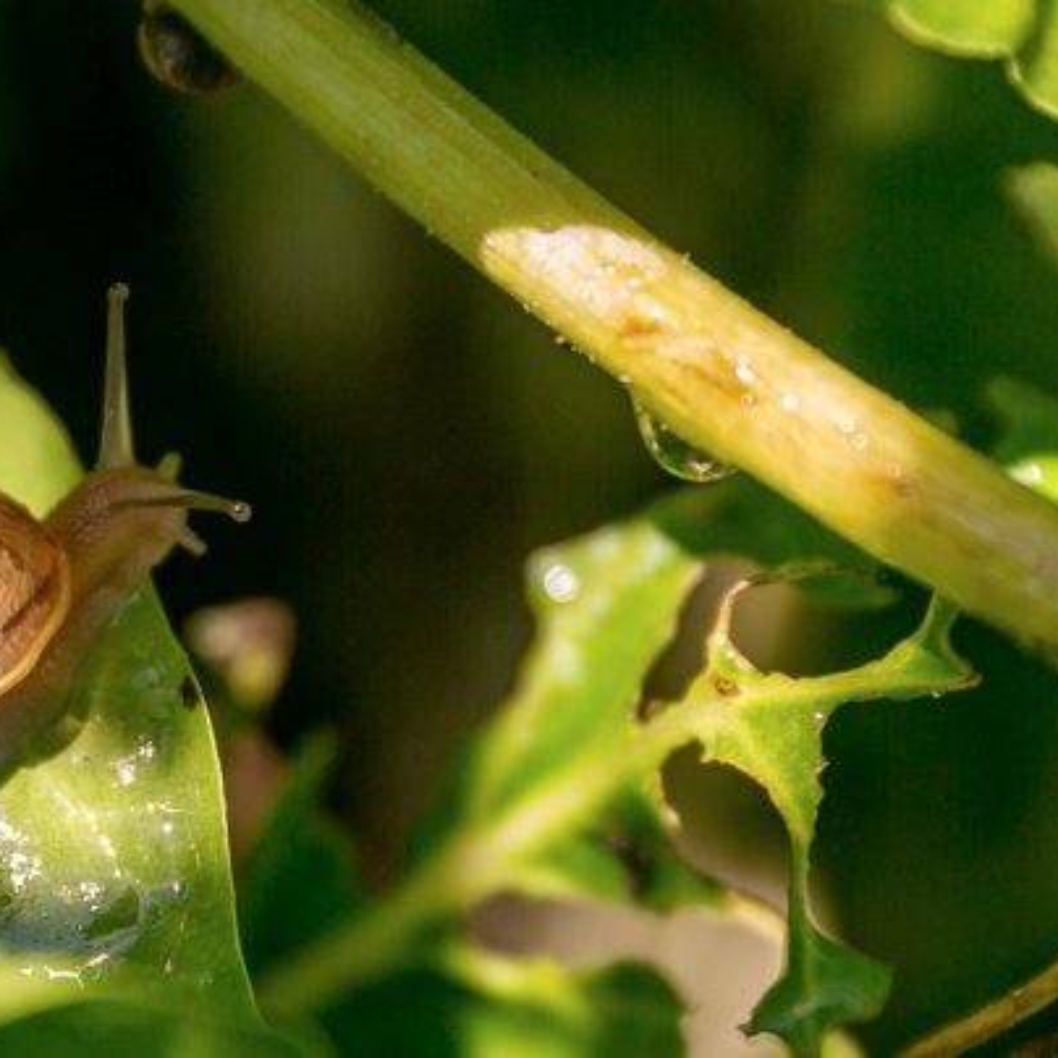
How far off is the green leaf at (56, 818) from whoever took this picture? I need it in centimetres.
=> 16.5
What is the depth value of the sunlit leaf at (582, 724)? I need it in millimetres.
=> 185
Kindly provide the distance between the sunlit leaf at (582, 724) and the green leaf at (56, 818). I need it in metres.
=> 0.036
